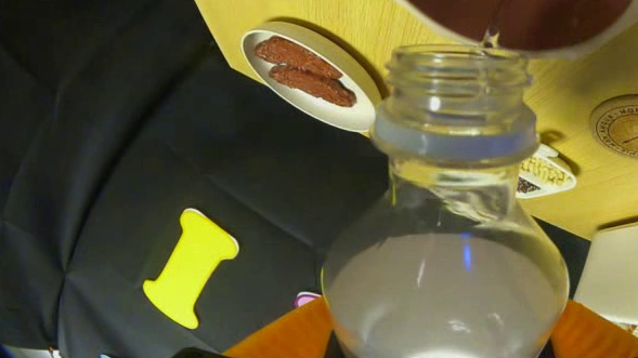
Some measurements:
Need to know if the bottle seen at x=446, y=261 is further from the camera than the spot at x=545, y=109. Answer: No
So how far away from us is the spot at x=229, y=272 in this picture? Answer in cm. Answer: Roughly 70.1 centimetres
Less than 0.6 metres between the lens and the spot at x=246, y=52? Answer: Yes
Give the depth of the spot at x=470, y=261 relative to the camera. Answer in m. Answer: Roughly 0.076 metres
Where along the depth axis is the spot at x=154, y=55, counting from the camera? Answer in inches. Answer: Roughly 29.9 inches
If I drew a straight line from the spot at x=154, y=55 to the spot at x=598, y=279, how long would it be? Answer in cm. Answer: Roughly 101.0 centimetres
